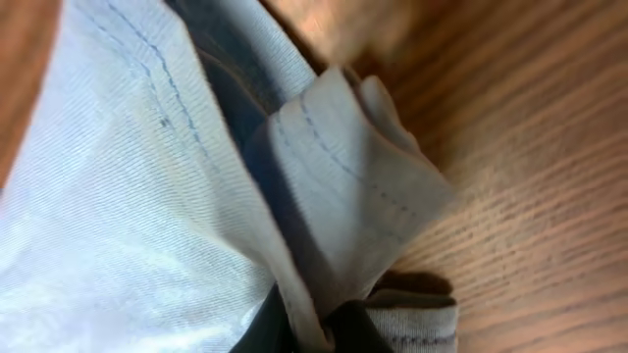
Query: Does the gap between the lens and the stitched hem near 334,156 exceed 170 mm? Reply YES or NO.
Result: NO
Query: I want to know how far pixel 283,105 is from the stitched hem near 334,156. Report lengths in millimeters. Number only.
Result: 18
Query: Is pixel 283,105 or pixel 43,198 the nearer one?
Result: pixel 283,105
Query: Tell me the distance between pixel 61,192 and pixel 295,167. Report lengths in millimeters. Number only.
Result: 84
